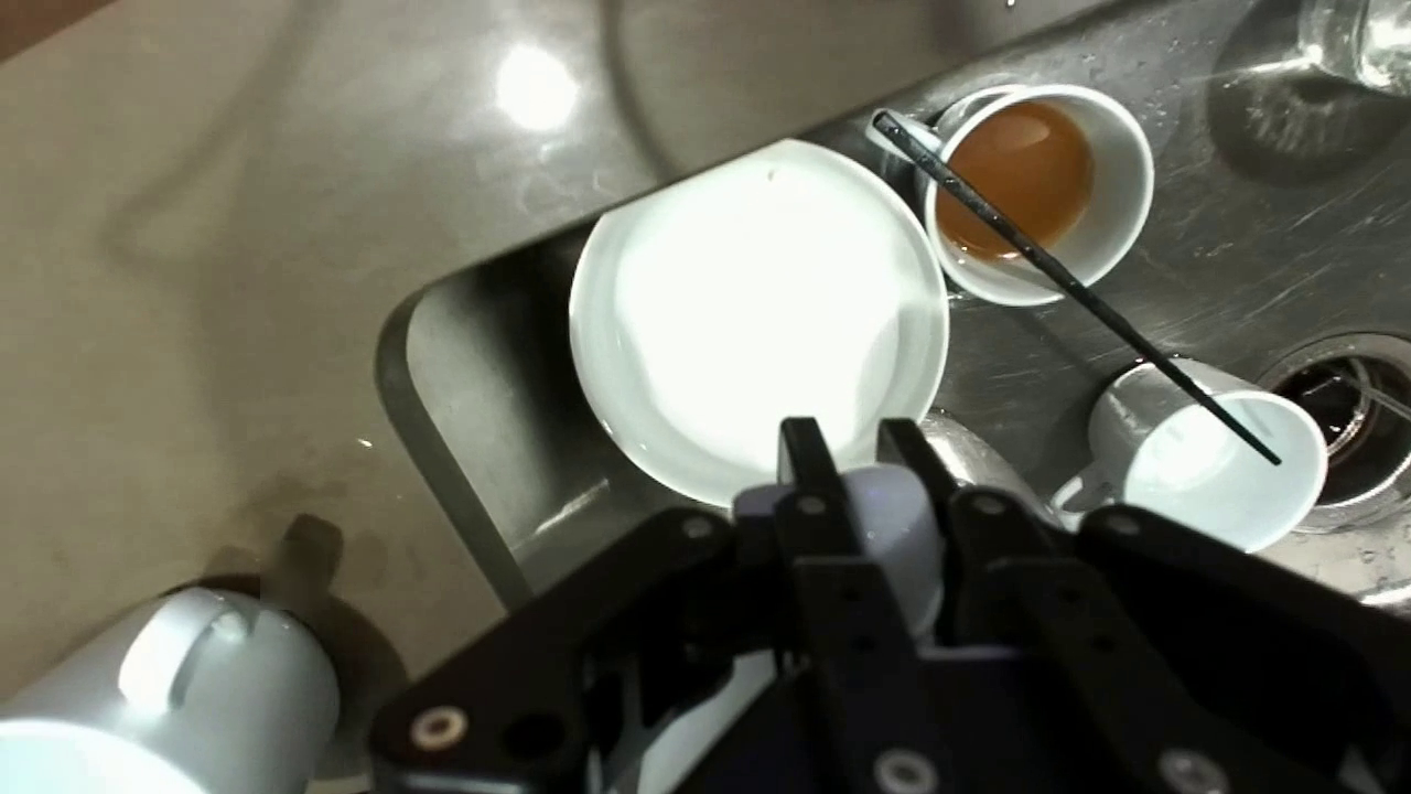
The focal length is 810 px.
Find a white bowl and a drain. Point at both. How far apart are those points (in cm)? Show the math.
White bowl: at (760, 307), depth ≈ 38.6 cm
Drain: at (1371, 462), depth ≈ 43.8 cm
Difference in the image plane ≈ 34.3 cm
Depth difference = 43.8 - 38.6 = 5.2 cm
Straight-line distance = sqrt(difference in the image plane^2 + depth difference^2) = sqrt(34.3^2 + 5.2^2) = 34.7 cm
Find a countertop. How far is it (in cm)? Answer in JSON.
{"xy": [276, 276], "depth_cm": 23.0}
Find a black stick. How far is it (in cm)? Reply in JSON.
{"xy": [1086, 297], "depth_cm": 33.1}
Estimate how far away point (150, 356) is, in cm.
24.2
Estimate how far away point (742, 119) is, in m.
0.204
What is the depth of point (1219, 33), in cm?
35.5
